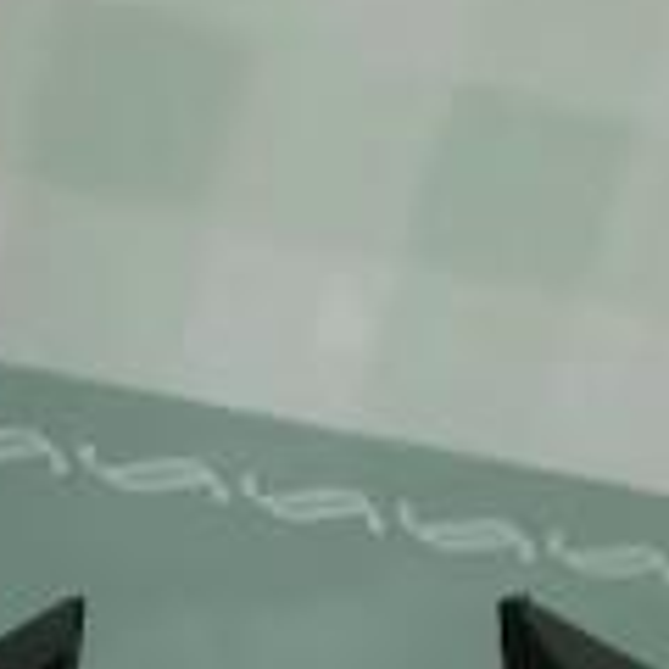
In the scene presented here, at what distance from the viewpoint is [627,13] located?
27.3 centimetres

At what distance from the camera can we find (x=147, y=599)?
292mm

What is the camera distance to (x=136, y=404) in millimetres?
280

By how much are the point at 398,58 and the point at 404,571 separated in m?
0.12

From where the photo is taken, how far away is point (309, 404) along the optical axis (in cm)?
28.4

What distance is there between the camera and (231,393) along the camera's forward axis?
282 mm

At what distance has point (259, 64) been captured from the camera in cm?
26.6

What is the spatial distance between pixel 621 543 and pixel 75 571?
0.13 m

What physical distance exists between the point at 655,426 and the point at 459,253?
6.1 cm

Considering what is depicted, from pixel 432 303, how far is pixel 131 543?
8.7 cm

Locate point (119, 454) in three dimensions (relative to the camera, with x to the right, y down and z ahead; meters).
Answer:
(-0.048, 0.027, 0.282)

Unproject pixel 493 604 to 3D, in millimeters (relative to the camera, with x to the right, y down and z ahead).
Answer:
(37, 64, 301)

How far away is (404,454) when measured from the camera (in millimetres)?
289

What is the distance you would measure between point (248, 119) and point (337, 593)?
11.1 centimetres

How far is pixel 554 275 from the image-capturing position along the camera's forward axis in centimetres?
28.2

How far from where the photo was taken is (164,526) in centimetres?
28.8

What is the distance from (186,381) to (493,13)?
101 mm

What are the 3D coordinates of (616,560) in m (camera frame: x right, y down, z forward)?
(0.066, 0.053, 0.301)
